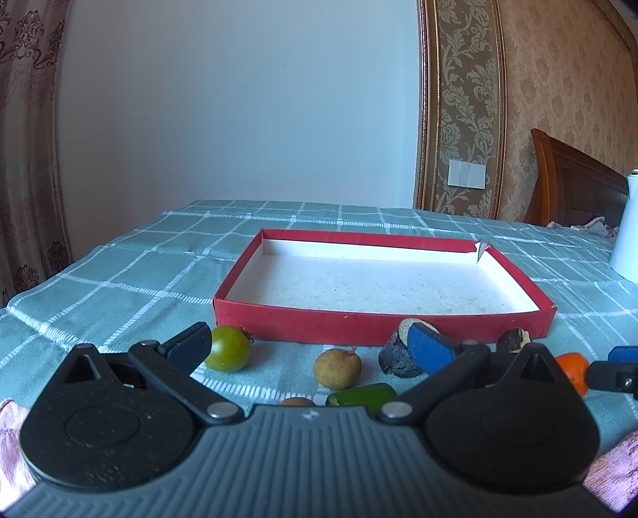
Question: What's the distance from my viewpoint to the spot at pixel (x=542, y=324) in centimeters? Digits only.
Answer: 21.0

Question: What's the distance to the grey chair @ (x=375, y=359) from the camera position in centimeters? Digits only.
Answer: not found

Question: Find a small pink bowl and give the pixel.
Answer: no small pink bowl in this image

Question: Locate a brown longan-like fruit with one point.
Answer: (x=338, y=367)

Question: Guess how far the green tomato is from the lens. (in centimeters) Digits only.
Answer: 18.3

